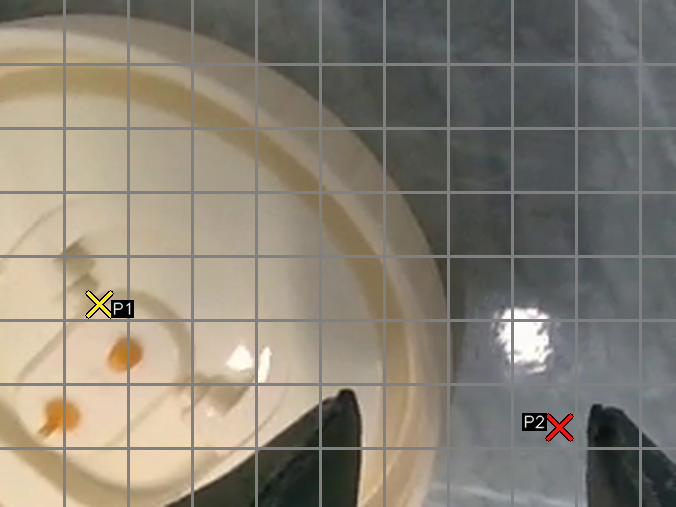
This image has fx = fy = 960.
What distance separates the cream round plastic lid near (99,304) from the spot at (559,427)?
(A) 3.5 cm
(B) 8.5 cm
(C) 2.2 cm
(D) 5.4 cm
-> B
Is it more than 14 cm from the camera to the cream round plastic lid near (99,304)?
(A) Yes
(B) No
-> A
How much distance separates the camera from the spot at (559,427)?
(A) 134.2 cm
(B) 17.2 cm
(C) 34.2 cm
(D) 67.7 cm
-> B
